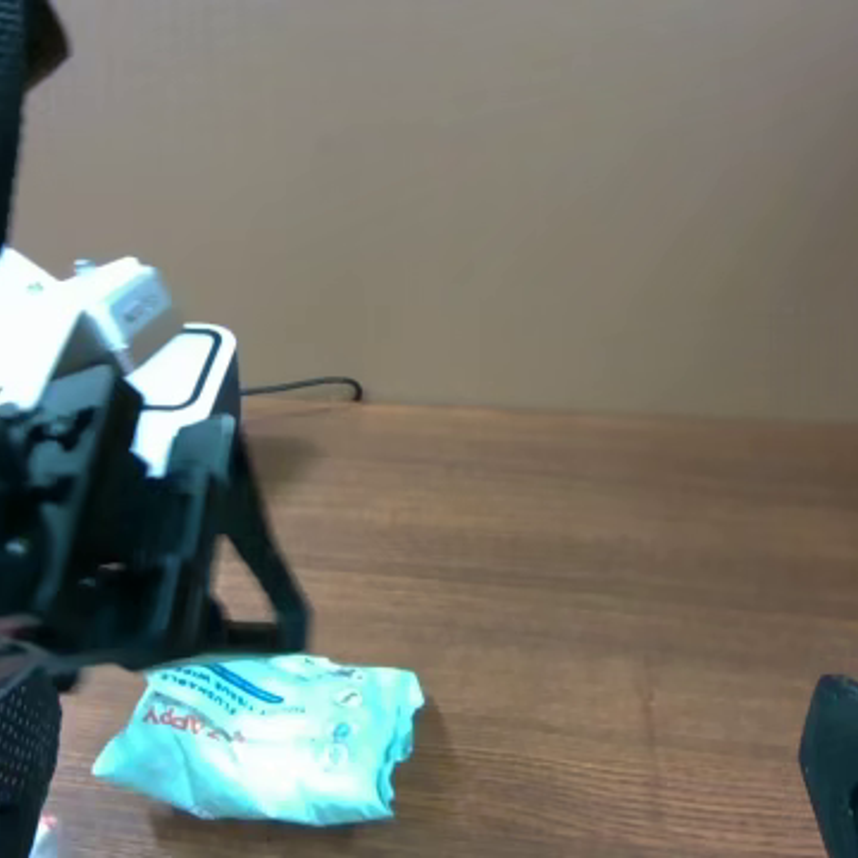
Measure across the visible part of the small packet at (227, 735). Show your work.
Physical span ≈ 10.5 cm
Edge pixels: (124, 730), (410, 745)
Apparent span = √((410 − 124)² + (745 − 730)²) = 286 px
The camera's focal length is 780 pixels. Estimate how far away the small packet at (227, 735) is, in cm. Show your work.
Distance from the camera = focal length × physical span / apparent span = 780 × 10.5 / 286 = 28.6 cm
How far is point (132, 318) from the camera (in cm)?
23.5
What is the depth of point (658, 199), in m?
0.55
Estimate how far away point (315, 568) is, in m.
0.43
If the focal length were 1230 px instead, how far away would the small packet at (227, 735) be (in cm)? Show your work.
Distance from the camera = focal length × physical span / apparent span = 1230 × 10.5 / 286 = 45.2 cm
